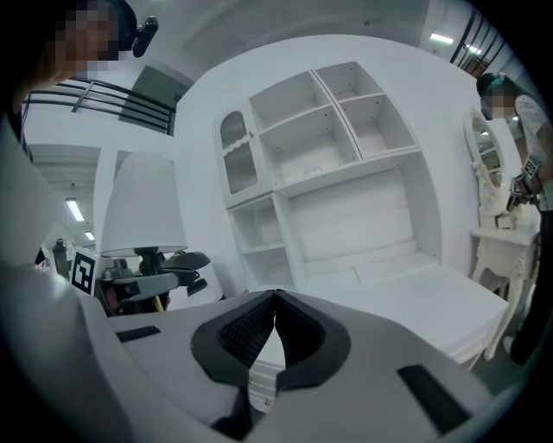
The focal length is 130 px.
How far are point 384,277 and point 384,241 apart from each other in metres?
0.250

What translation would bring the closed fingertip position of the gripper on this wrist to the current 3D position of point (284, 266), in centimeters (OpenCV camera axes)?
(5.9, 23.6, 74.2)

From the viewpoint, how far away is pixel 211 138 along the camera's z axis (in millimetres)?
1092

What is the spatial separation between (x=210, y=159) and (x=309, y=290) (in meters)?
1.334

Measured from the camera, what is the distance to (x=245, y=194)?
2.049 ft

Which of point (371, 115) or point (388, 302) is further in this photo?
point (371, 115)

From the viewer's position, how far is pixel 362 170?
1.748ft

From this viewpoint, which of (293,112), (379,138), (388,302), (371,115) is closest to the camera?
(388,302)

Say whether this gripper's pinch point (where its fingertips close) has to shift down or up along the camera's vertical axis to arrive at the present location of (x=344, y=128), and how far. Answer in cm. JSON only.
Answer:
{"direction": "up", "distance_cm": 45.8}

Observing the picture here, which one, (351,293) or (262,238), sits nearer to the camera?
(351,293)

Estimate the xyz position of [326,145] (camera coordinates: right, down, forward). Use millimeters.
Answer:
(293, -459, 688)

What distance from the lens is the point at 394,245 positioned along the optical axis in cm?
58.7

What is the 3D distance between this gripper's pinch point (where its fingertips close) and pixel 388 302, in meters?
0.496

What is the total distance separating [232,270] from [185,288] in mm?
443

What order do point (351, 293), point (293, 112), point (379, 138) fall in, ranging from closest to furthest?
point (351, 293)
point (379, 138)
point (293, 112)

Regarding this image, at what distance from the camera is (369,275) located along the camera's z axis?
0.513 m

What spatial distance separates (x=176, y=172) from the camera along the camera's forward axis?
139.2 cm

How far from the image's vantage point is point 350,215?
2.244 feet

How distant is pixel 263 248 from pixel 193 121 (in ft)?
5.850

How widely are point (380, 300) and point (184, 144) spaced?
7.225 feet

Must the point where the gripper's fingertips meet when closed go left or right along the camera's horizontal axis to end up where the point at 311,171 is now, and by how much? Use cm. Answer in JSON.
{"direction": "right", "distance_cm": 16.4}

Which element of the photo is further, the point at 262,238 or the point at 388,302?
the point at 262,238

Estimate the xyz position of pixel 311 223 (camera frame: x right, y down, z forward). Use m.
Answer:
(0.208, 0.005, 0.772)

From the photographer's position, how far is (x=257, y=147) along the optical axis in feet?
1.921

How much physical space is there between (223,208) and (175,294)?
2.404ft

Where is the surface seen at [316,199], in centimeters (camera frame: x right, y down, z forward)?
(23.5, -13.8, 75.0)

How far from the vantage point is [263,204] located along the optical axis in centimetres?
73.9
